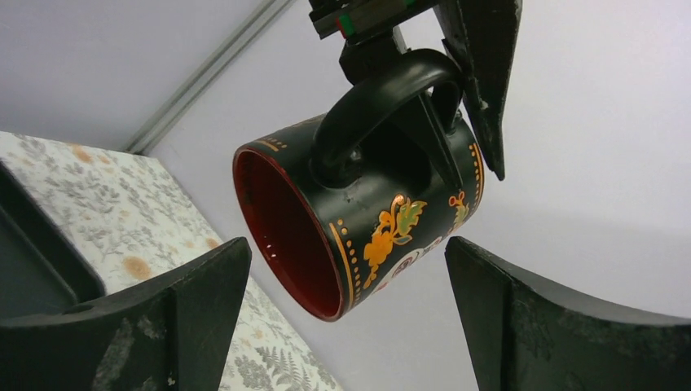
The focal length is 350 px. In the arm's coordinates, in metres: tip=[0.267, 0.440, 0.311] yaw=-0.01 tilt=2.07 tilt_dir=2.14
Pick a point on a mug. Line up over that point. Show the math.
Mug: pixel (358, 182)
Going straight down, the gripper lands at: (346, 242)
Offset right in the image ≈ -0.014 m, after correcting for the viewing angle (in raw pixels, the point is right of the landing spot)
Offset up in the image ≈ 0.008 m
Image right, in the arm's axes = (cos(yaw), sin(yaw)) = (cos(-0.01), sin(-0.01)) = (1.000, -0.010)
Image up, in the arm's axes = (-sin(yaw), cos(yaw)) = (0.010, 1.000)
Move = offset right × image right + offset up × image up = -0.014 × (1.000, -0.010) + 0.008 × (0.010, 1.000) = (-0.014, 0.008) m
New position = tip + move = (0.267, 0.440) + (-0.014, 0.008) = (0.253, 0.448) m
Distance to move = √((-0.014)² + 0.008²) = 0.016 m
Lined up before the move (within 0.02 m)? 0.016 < 0.02, so yes
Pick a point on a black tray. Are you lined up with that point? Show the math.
Black tray: pixel (49, 278)
Going straight down, the gripper lands at: (346, 242)
Offset right in the image ≈ -0.159 m
Offset up in the image ≈ 0.200 m, after correcting for the viewing angle (in raw pixels, the point is below the landing spot)
Image right, in the arm's axes = (cos(yaw), sin(yaw)) = (cos(-0.01), sin(-0.01)) = (1.000, -0.010)
Image up, in the arm's axes = (-sin(yaw), cos(yaw)) = (0.010, 1.000)
Move = offset right × image right + offset up × image up = -0.159 × (1.000, -0.010) + 0.200 × (0.010, 1.000) = (-0.157, 0.202) m
New position = tip + move = (0.267, 0.440) + (-0.157, 0.202) = (0.110, 0.642) m
Distance to move = √((-0.157)² + 0.202²) = 0.256 m
Lined up (within 0.02 m)? 0.256 ≥ 0.02, so no
